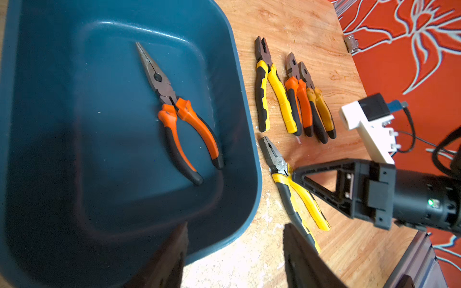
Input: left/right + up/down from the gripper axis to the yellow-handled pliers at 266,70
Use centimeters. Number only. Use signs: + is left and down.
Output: -6.1, -6.3
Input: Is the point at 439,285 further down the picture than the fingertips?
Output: yes
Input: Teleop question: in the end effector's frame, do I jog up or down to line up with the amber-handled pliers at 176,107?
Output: up
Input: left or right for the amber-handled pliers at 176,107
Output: left
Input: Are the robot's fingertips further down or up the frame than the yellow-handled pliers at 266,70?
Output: down
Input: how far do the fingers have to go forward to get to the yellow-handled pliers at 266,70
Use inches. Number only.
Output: 9.5
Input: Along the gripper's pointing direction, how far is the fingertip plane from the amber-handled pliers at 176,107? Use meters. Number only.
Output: 0.120
